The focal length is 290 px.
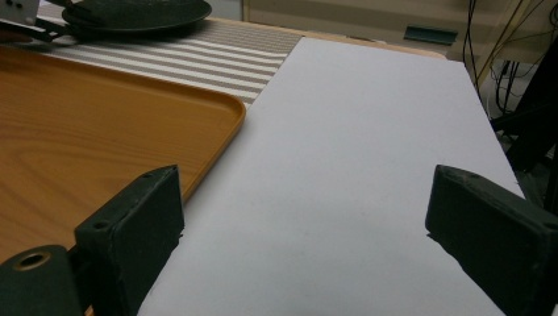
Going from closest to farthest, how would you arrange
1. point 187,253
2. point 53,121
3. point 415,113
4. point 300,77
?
point 187,253, point 53,121, point 415,113, point 300,77

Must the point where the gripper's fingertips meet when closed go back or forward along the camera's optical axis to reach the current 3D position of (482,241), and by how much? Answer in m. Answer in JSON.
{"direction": "back", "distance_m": 0.038}

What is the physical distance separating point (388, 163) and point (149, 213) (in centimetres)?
19.3

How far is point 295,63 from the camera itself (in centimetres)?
36.0

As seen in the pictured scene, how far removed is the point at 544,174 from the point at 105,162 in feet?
4.968

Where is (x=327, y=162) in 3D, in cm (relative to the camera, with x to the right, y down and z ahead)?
(3.8, 0.4, 22.2)

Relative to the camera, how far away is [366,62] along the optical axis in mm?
378

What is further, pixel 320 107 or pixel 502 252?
pixel 320 107

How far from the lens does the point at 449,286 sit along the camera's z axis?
15.1 cm

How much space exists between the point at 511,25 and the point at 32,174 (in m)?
1.598

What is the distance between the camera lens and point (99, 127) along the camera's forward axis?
0.764 ft

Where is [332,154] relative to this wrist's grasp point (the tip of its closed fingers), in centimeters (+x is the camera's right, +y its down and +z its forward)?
(3.4, -0.9, 11.7)

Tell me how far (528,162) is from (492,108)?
44.1 centimetres

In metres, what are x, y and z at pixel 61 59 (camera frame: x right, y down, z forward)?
(-0.232, -0.104, 0.303)

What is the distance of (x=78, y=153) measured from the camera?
20.8 centimetres

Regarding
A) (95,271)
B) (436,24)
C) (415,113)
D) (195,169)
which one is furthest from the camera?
(436,24)

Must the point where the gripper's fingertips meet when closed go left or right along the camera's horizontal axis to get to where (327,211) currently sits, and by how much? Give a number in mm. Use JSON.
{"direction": "right", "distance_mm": 23}

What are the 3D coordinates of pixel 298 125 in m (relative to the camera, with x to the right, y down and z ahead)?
(0.018, -0.029, 0.258)

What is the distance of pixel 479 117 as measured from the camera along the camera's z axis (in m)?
0.289

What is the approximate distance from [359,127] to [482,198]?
0.632 feet

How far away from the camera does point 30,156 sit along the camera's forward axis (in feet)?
0.662

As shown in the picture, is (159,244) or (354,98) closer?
(159,244)

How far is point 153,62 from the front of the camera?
1.112 ft

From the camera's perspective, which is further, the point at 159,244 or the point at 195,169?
the point at 195,169

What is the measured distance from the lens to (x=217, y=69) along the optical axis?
33.5 cm

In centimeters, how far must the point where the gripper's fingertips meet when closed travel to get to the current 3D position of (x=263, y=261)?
6.8

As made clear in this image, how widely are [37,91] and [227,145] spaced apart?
0.203 m
